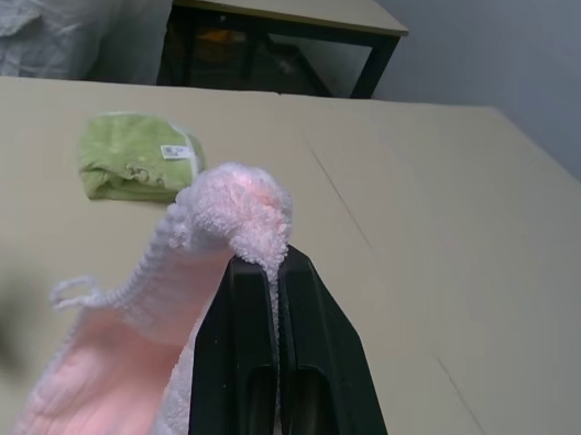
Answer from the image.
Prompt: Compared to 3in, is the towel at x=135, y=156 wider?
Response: yes

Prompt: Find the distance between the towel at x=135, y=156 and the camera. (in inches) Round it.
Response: 20in

